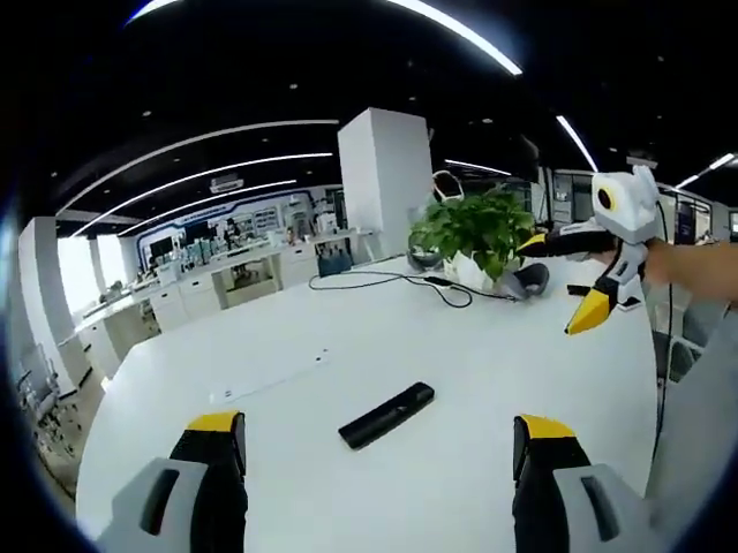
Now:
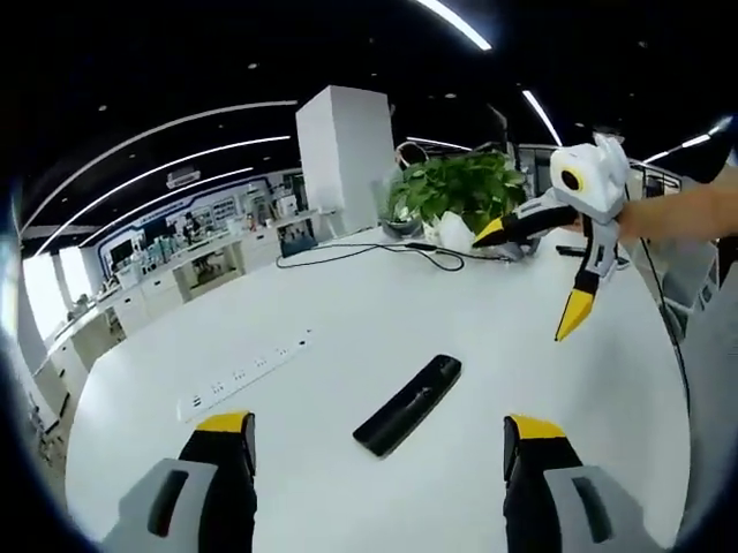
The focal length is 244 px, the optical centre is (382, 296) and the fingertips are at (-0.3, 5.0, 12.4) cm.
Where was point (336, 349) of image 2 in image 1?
[344, 368]
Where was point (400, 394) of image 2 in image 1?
[381, 407]
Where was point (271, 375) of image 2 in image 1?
[285, 384]
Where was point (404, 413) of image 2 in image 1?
[379, 422]
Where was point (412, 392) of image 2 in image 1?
[389, 408]
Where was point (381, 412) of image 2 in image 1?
[363, 419]
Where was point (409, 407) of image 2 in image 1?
[384, 419]
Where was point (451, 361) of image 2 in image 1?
[427, 388]
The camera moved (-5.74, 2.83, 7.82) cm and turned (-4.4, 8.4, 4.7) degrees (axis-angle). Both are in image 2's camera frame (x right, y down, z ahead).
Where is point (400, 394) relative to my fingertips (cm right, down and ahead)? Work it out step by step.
In image 1: (381, 407)
Lens distortion: small
With the camera's turn undone = (381, 407) rotated by (4.4, -8.4, -4.7) degrees = (354, 387)
Disparity in x = 354 − 400 = -46 px
Pixels from centre = 354 − 382 = -28 px
Depth = (focal length × move right − pixels from centre × move ahead) / disparity = (244 × (-5.74) − (-28) × 7.82) / (-46) = (-1400.56 − (-218.96)) / (-46) = -1181.6 / (-46) = 25.7 cm
Right of the camera ≈ 2.0 cm
Down from the camera ≈ 11.0 cm
Offset = (right, down, depth) − fingertips = (2.0, 11.0, 25.7) − (-0.3, 5.0, 12.4) = (2.3, 6.0, 13.3) cm
If I closed now, would that point be between the fingertips? no
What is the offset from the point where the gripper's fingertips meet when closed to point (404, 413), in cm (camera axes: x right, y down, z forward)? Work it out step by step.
In image 1: (379, 422)
Lens distortion: small
With the camera's turn undone = (379, 422) rotated by (4.4, -8.4, -4.7) degrees = (353, 401)
Disparity in x = 353 − 404 = -51 px
Pixels from centre = 353 − 382 = -29 px
Depth = (focal length × move right − pixels from centre × move ahead) / disparity = (244 × (-5.74) − (-29) × 7.82) / (-51) = (-1400.56 − (-226.78)) / (-51) = -1173.78 / (-51) = 23.0 cm
Right of the camera ≈ 2.2 cm
Down from the camera ≈ 12.1 cm
Offset = (right, down, depth) − fingertips = (2.2, 12.1, 23.0) − (-0.3, 5.0, 12.4) = (2.5, 7.1, 10.6) cm
If I closed now, would that point be between the fingertips? no
